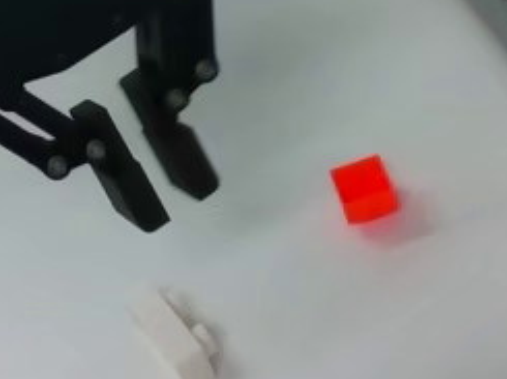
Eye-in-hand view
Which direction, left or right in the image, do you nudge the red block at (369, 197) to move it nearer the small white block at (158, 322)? left
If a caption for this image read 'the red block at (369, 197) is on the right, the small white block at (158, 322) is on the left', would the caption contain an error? no
